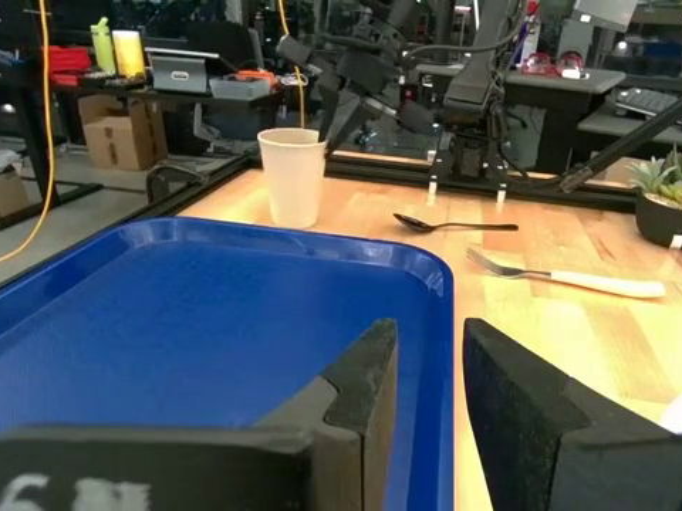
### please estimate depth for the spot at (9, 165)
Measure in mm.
2708

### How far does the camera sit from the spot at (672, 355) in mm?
385

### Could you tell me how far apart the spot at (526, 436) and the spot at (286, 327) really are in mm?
346

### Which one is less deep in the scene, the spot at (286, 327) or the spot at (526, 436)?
spot at (526, 436)

